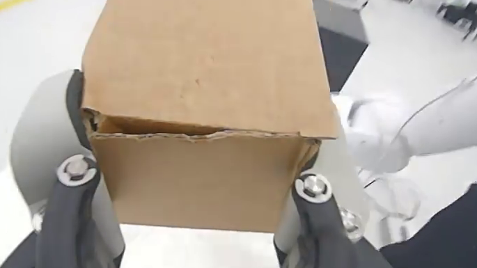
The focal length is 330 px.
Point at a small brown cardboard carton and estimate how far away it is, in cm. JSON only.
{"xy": [205, 108], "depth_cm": 9.5}
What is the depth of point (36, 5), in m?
2.648
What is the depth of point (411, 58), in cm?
382.8
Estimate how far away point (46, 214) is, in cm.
7.9
